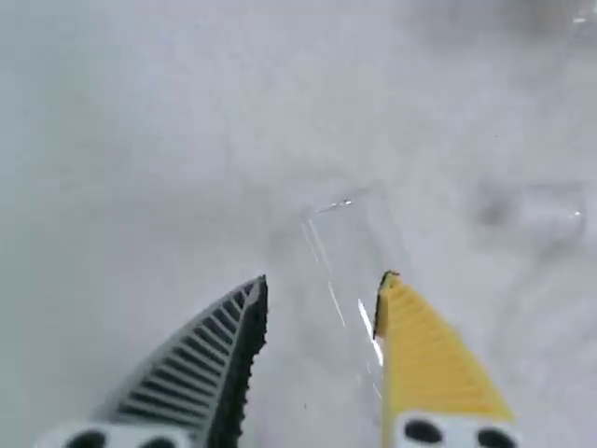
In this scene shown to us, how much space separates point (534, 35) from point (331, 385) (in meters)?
0.172

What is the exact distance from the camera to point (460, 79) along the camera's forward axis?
174mm

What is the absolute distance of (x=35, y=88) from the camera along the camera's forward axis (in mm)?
212

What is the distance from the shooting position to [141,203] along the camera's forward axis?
0.680 feet

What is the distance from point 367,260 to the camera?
189 mm

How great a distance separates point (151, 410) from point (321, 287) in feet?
0.396

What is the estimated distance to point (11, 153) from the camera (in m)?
0.219

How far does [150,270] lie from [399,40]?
15.6 cm

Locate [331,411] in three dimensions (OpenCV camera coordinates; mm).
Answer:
(15, 87, 199)

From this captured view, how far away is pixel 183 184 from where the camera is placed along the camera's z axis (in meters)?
0.202

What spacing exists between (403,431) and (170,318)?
0.520 feet

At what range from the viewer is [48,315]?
22.3cm

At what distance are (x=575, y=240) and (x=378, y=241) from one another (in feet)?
0.258

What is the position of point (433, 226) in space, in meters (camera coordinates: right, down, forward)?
(0.058, 0.000, 0.182)

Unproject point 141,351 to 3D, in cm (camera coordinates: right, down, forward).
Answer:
(-8.0, 6.4, 21.5)

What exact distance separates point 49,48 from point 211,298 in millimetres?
147

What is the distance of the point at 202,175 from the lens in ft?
0.656

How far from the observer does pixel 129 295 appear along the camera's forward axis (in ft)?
0.700
